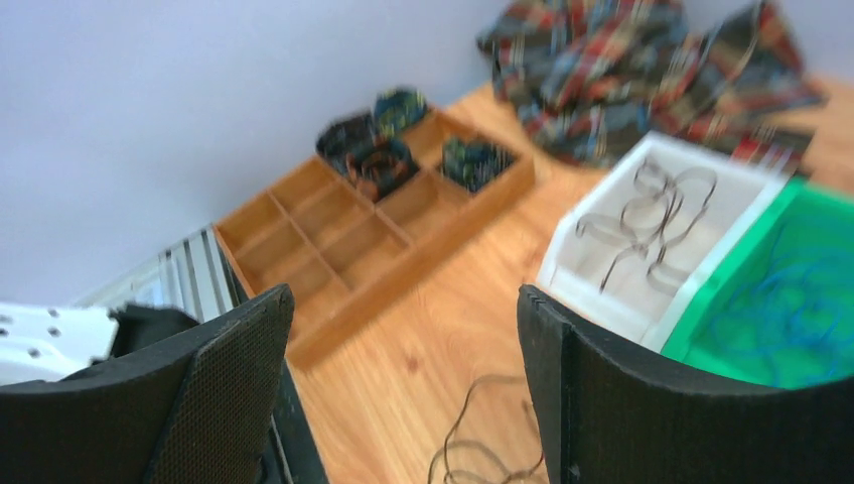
Exercise: find the lateral displacement from the fingertips to the wooden divided tray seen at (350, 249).
[A] 8 cm to the right [B] 8 cm to the left
=> B
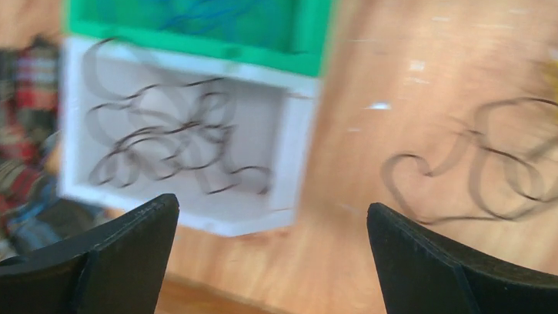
Exercise: find the lateral displacement from the fingertips to the plaid cloth seen at (5, 214).
[A] 27 cm to the left [B] 27 cm to the right
=> A
